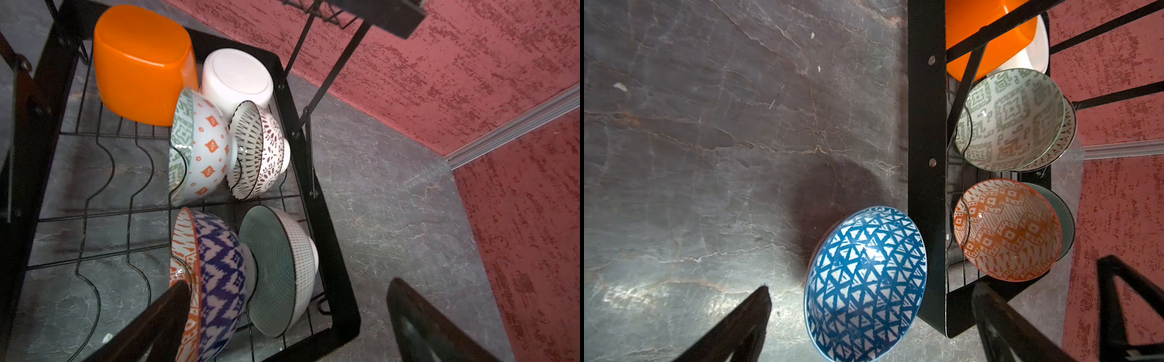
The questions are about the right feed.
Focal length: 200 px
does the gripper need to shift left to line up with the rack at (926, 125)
no
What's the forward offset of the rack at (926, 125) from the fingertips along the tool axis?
0.147 m
